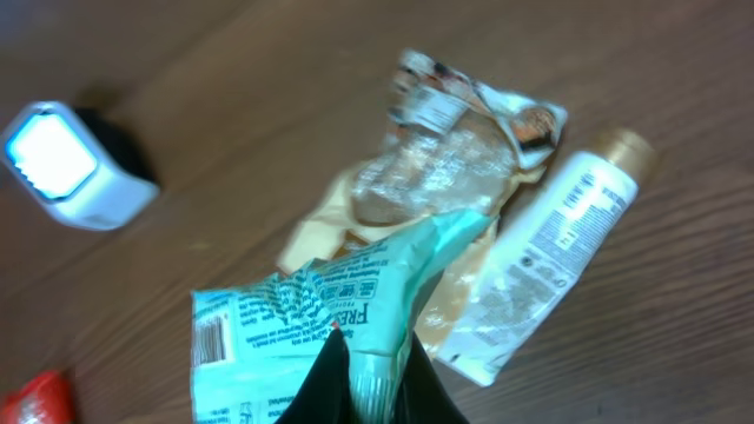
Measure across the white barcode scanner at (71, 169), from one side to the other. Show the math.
Physical span ≈ 11.4 cm
Edges: (37, 201), (116, 128)
Span in pixels = √((116 - 37)² + (201 - 128)²) = 108 px
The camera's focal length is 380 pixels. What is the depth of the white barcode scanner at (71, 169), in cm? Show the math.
Distance from the camera = focal length · physical span / span in pixels = 380 · 11.4 / 108 = 40.1 cm
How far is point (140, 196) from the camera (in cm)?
43.4
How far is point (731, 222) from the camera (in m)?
0.263
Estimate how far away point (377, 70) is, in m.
0.368
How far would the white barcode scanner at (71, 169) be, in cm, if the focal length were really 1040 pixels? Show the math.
Distance from the camera = focal length · physical span / span in pixels = 1040 · 11.4 / 108 = 109.8 cm
